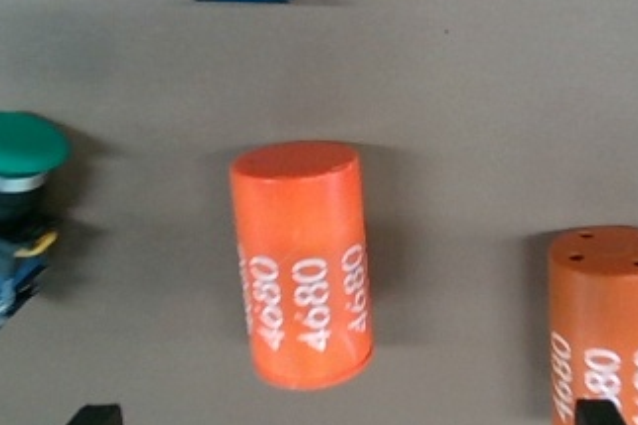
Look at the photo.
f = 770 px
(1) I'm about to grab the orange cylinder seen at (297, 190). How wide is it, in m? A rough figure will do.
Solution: Roughly 0.04 metres.
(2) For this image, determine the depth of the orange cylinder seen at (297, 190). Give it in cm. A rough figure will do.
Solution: Roughly 25 centimetres.
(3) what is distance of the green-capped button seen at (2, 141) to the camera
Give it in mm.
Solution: Roughly 275 millimetres.
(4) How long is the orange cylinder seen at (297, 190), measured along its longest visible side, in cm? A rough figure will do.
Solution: Roughly 9 centimetres.
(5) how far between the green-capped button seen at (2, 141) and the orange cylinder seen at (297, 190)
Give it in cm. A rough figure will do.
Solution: Roughly 11 centimetres.
